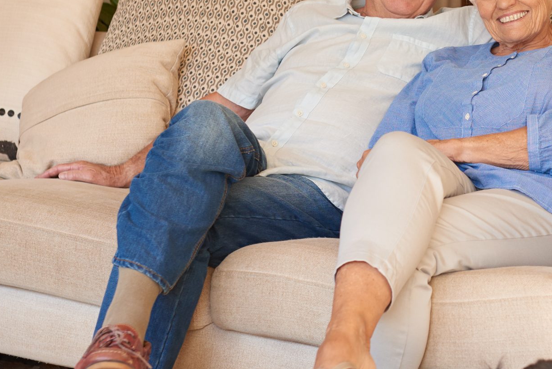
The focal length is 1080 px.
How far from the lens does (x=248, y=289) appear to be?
75.7 inches

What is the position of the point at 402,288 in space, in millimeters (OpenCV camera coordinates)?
(200, 165, 1711)

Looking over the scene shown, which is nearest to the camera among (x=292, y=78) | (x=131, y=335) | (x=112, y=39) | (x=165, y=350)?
(x=131, y=335)

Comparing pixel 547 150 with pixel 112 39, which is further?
pixel 112 39

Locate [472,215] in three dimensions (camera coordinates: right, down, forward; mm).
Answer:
(331, 52, 1822)

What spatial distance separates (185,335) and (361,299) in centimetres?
46

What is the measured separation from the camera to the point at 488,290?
1.72 metres

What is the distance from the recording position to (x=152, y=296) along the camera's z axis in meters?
1.75

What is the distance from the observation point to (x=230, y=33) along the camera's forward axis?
2714 mm

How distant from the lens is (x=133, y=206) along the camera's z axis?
72.5 inches

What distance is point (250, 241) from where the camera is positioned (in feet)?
6.67

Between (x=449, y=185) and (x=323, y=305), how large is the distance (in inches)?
11.9

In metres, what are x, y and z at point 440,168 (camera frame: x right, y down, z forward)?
(0.28, -0.03, 1.83)

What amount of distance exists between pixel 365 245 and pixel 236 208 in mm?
416

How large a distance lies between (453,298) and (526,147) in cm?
36

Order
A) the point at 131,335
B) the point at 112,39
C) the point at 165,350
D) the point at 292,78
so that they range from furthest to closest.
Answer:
the point at 112,39
the point at 292,78
the point at 165,350
the point at 131,335

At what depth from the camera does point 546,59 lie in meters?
2.03

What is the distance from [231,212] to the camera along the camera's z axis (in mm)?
2003

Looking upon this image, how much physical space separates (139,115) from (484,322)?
1119 millimetres

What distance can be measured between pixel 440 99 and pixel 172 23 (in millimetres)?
960

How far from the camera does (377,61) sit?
2.32 m

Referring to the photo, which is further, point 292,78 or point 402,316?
point 292,78
